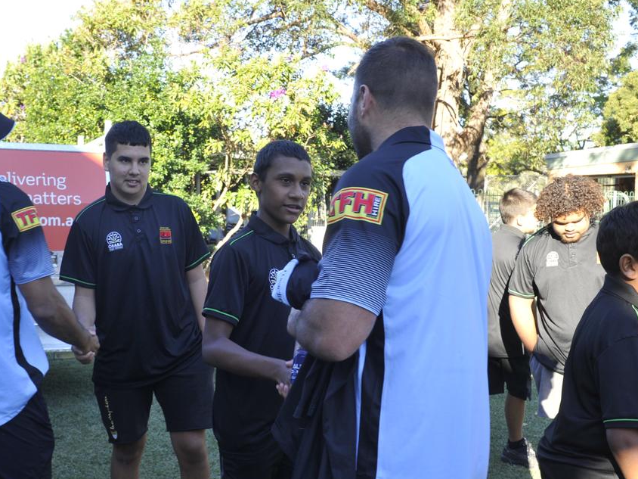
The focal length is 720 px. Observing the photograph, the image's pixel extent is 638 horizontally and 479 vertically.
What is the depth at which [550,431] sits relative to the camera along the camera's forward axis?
266 cm

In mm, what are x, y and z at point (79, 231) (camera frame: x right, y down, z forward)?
(-1286, -40, 3773)

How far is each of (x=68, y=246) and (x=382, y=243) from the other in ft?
8.27

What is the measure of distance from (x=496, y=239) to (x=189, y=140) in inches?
315

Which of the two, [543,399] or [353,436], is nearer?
[353,436]

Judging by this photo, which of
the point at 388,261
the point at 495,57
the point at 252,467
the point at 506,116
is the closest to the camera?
the point at 388,261

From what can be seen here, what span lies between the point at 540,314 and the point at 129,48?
11.4 metres

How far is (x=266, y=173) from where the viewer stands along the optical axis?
3.18 metres

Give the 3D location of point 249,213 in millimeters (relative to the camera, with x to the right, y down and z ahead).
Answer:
(-1240, -473, 12765)

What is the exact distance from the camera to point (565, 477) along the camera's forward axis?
2529 mm

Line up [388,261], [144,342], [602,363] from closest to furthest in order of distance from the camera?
[388,261] < [602,363] < [144,342]

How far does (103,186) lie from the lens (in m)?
6.44

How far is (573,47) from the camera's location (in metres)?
15.1

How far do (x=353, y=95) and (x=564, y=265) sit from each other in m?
2.84

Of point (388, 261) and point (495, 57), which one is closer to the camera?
point (388, 261)

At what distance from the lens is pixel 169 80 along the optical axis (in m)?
11.8

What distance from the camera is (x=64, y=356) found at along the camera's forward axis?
304 inches

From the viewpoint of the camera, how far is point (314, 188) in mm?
13923

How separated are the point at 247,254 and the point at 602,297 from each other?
54.5 inches

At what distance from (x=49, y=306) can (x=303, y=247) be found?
1.18m

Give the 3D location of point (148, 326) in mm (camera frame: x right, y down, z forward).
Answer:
(-892, 455, 3704)

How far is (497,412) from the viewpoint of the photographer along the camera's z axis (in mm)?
6427

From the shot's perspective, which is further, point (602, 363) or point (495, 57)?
point (495, 57)
